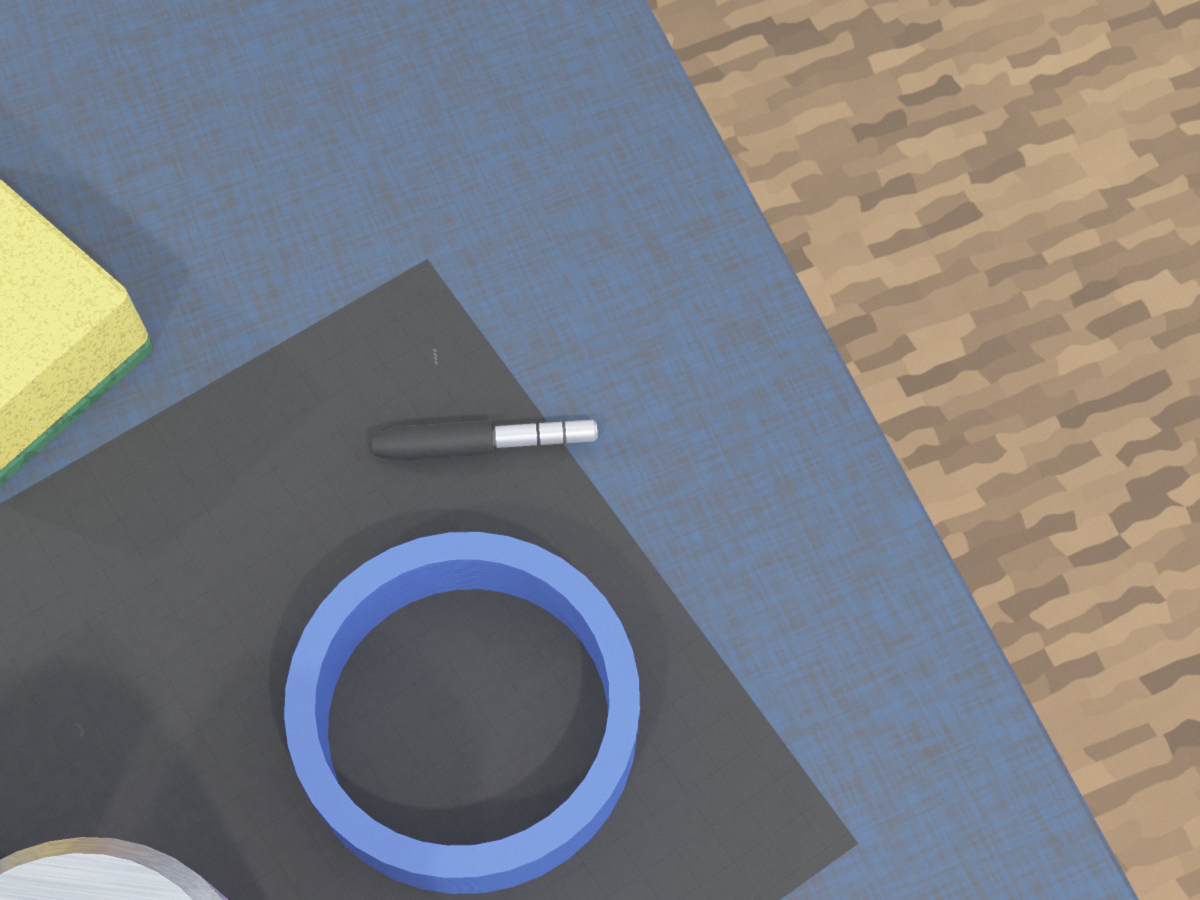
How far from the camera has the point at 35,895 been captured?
1.096 feet

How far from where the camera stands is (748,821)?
1.479 feet

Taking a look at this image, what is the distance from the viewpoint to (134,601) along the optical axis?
1.556ft

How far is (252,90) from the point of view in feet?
1.787

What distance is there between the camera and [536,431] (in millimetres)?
487

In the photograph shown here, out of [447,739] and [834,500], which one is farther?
[834,500]

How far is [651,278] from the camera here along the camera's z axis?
0.518 meters

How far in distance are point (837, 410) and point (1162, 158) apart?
0.981 meters

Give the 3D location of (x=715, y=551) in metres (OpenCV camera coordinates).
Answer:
(0.033, 0.029, 0.482)

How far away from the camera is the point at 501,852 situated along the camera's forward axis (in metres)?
0.423

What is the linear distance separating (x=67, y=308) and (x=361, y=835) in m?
0.169

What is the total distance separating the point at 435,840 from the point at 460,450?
10.9 cm

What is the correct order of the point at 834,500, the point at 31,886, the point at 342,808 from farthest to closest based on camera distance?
the point at 834,500
the point at 342,808
the point at 31,886

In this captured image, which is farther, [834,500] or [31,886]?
[834,500]

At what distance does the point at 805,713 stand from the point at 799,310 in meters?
0.125

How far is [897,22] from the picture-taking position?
56.22 inches

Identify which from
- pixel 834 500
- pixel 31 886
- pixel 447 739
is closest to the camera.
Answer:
pixel 31 886

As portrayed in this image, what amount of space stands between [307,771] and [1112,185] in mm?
1092

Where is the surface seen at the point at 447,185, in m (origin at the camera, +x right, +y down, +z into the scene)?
(-0.048, -0.082, 0.531)

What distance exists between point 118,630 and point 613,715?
0.465 feet

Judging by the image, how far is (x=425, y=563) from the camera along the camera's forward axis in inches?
17.87

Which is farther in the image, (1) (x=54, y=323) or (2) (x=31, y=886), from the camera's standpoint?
(1) (x=54, y=323)

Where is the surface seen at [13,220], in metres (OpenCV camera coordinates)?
(-0.167, -0.065, 0.484)
